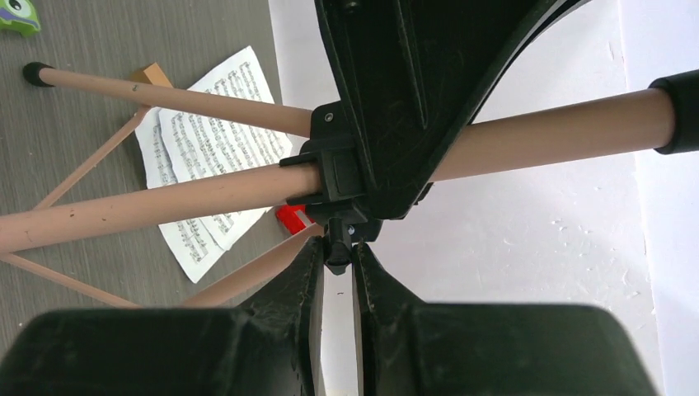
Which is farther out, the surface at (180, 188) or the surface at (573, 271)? the surface at (573, 271)
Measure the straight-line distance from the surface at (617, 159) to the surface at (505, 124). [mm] ~577 millimetres
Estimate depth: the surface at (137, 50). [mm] ~404 millimetres
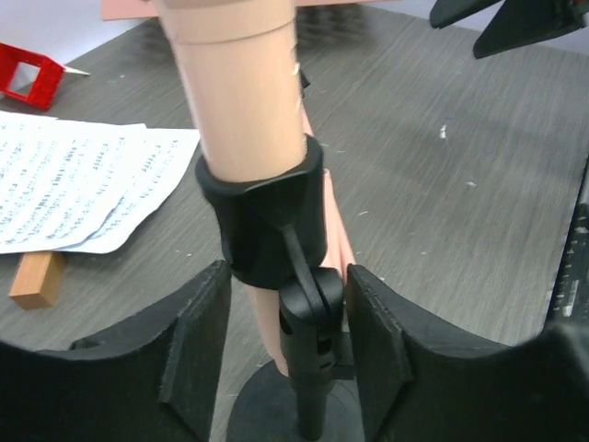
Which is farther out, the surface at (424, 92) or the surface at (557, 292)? the surface at (424, 92)
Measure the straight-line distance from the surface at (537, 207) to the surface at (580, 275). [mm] ~81 millimetres
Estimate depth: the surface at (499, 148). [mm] ~453 millimetres
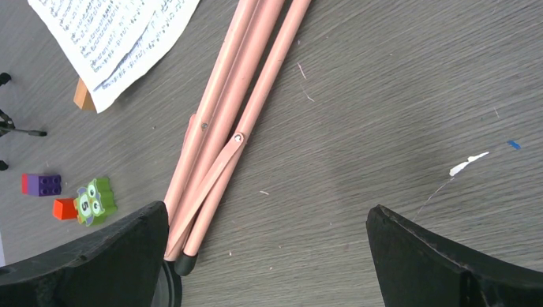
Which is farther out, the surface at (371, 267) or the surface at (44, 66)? the surface at (44, 66)
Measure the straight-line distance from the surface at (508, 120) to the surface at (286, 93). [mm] ~167 millimetres
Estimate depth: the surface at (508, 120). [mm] ~214 millimetres
